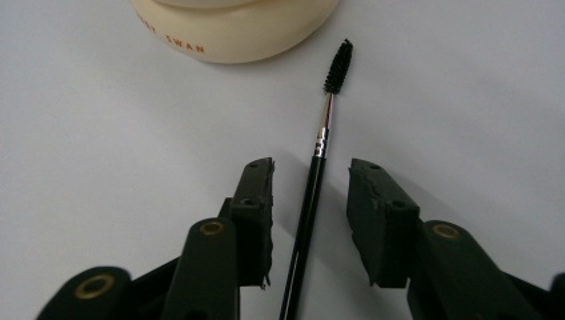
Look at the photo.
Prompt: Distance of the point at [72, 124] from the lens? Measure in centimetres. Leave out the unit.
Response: 14.0

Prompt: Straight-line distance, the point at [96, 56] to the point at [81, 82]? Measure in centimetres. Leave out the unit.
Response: 1.5

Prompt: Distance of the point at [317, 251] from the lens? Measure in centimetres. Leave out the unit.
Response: 10.9

